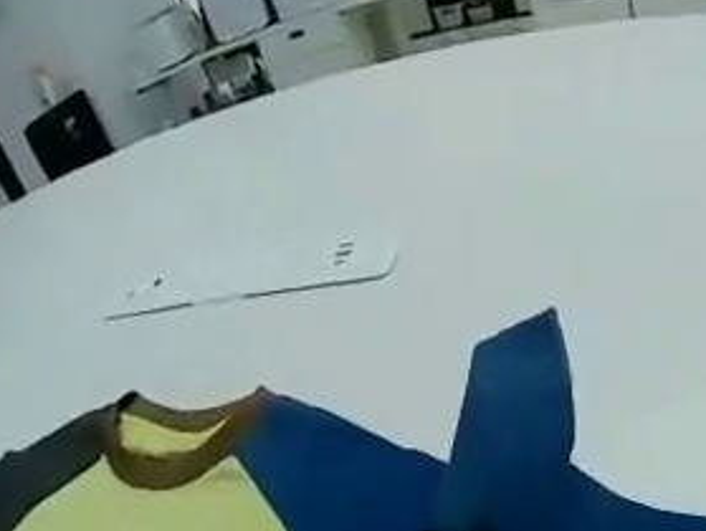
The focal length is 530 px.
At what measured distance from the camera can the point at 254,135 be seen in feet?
2.431

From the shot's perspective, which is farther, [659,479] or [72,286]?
[72,286]

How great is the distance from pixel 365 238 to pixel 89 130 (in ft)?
8.244

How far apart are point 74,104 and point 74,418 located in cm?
248.9

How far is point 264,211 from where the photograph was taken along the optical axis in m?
0.520

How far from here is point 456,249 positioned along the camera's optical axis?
36.3 centimetres

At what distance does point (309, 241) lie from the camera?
43.9cm

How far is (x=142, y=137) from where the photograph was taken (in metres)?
2.688

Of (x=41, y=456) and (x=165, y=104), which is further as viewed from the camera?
(x=165, y=104)

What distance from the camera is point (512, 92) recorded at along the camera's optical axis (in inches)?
22.02

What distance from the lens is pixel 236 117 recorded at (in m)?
0.872

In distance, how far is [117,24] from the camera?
2587mm

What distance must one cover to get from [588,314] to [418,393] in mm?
103

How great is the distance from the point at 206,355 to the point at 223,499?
0.138 metres

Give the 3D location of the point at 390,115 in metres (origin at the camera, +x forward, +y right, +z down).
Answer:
(0.618, 0.042, -0.179)

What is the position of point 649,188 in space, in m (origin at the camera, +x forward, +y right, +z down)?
(0.341, 0.211, -0.058)

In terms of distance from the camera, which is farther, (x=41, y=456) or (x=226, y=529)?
(x=41, y=456)

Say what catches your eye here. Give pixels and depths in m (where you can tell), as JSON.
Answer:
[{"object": "blue sleeve", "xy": [507, 426]}, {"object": "strip", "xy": [254, 274], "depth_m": 0.432}]
